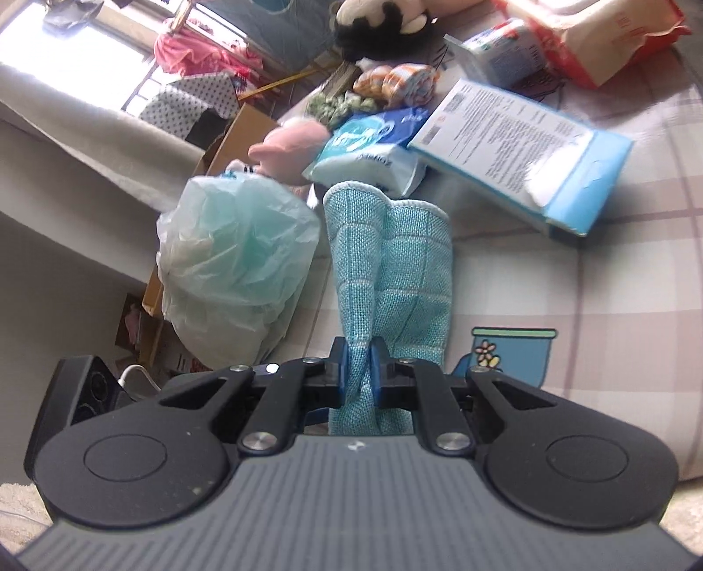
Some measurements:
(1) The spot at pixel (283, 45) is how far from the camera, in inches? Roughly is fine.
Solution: 56 in
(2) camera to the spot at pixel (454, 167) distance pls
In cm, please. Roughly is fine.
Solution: 19 cm
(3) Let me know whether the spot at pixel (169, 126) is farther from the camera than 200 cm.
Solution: nope
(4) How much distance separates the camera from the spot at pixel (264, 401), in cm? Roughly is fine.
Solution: 7 cm
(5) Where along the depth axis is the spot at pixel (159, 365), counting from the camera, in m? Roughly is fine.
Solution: 1.18 m
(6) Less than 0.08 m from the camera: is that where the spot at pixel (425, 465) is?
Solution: yep
